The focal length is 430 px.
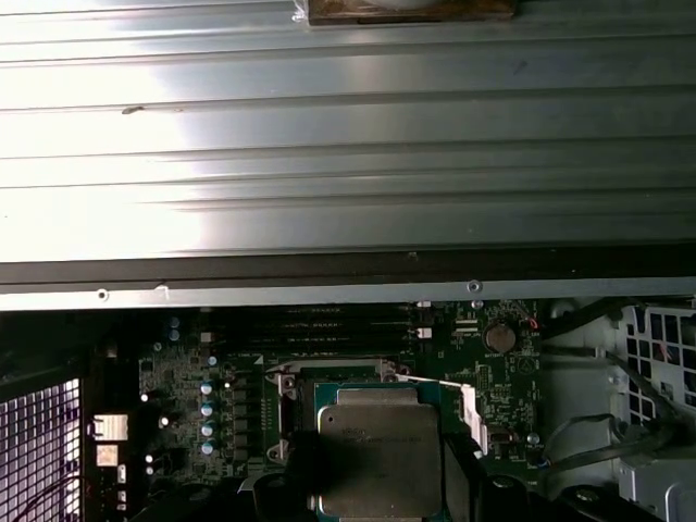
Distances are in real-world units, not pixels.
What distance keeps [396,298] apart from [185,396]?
21.6 cm

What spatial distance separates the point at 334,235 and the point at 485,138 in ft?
0.458

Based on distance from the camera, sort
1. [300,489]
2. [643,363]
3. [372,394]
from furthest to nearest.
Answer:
[643,363]
[372,394]
[300,489]

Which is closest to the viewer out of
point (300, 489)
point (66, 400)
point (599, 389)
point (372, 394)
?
point (300, 489)

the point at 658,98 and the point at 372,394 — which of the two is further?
the point at 658,98

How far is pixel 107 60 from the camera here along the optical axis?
34.5 centimetres

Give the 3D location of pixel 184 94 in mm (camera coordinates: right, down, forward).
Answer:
(-131, -138, 341)

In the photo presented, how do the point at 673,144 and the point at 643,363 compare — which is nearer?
the point at 643,363

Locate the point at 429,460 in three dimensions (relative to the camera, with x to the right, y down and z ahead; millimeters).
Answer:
(25, 60, 132)

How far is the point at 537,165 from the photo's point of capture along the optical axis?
0.332 m

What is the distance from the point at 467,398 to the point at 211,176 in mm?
252

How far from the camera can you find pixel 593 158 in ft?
1.084

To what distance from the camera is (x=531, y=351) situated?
30.0 cm

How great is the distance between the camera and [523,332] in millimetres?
300

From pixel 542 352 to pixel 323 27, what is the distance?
30.2cm

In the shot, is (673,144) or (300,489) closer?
(300,489)

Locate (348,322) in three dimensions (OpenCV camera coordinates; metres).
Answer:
(0.000, 0.039, 0.303)

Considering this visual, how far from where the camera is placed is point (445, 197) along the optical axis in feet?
1.094

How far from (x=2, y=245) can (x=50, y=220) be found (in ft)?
0.149

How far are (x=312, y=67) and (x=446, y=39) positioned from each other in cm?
10.8

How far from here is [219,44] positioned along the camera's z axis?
34.2cm

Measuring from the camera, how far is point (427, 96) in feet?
1.099

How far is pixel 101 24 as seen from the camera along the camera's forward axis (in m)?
0.347
